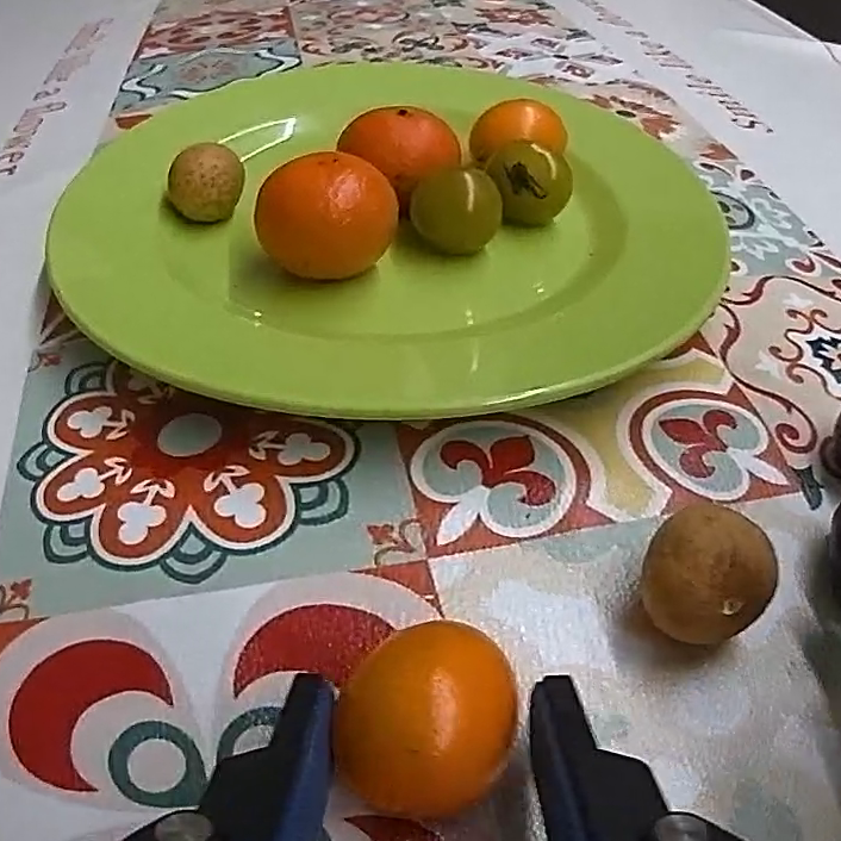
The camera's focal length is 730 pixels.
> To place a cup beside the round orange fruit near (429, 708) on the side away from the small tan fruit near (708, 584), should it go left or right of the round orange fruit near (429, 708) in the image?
Left.
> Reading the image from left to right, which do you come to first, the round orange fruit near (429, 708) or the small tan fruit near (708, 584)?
The round orange fruit.
